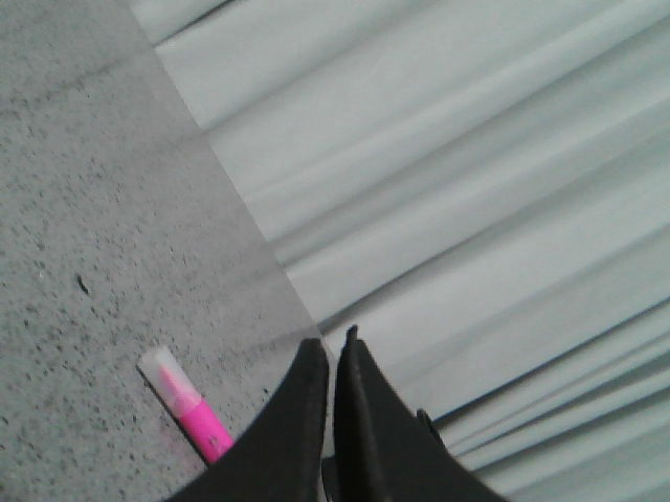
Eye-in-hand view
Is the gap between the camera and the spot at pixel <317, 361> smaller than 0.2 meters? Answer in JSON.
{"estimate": true}
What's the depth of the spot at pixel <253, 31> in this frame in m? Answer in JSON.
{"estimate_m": 0.557}
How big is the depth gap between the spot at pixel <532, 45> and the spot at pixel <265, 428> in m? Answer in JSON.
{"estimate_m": 0.504}
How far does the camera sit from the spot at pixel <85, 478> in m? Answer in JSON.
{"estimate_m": 0.191}
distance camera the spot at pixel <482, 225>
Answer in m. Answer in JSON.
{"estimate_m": 0.663}
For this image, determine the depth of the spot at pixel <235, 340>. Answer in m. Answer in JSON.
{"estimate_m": 0.390}
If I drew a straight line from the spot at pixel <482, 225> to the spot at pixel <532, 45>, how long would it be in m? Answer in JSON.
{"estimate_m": 0.219}
